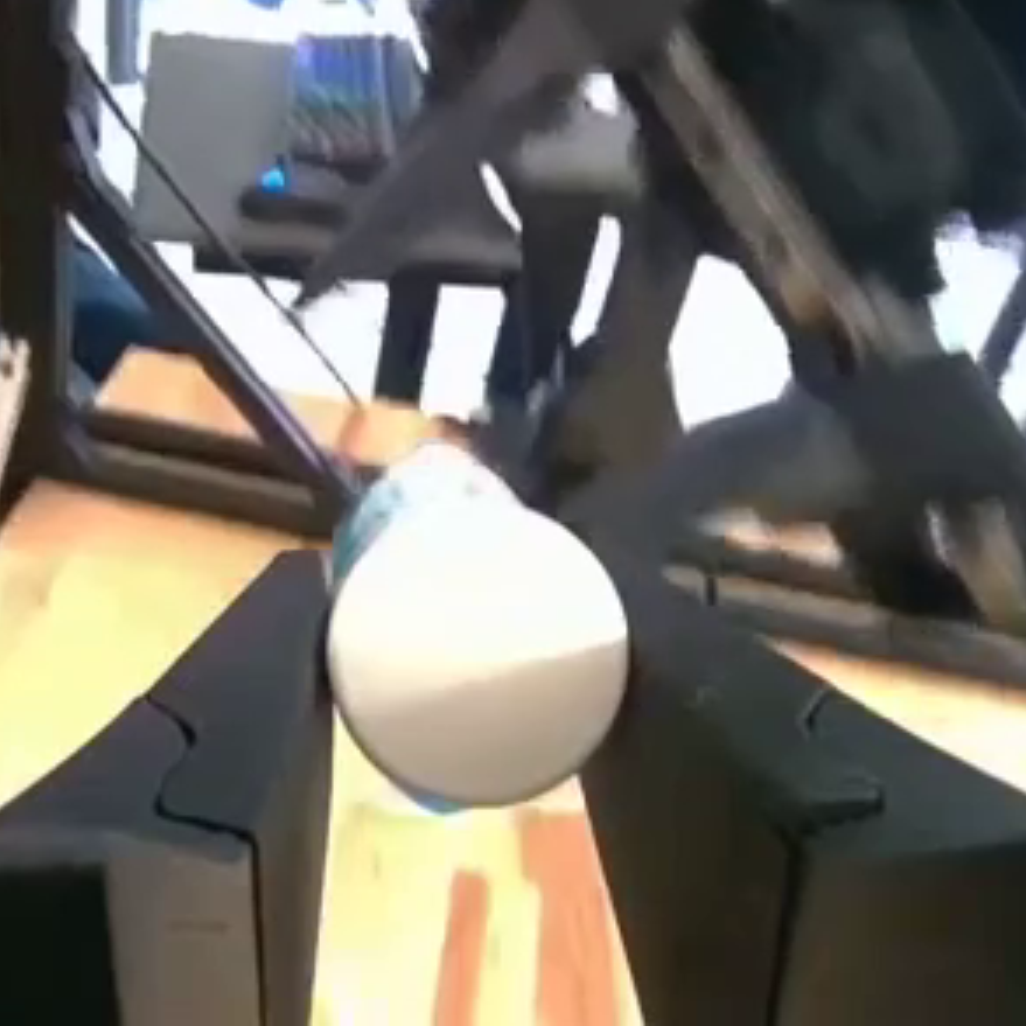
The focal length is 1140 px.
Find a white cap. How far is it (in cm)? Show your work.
Position in the image: (477, 639)
Opposite edges: (327, 653), (625, 653)
Size in the image = 625 - 327 = 298 px
Real size ≈ 2.3 cm
Distance = focal length * real size / size in the image = 1140 * 2.3 / 298 = 8.8 cm
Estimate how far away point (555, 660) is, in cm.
8.2
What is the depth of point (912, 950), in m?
0.05
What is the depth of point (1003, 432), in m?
0.18
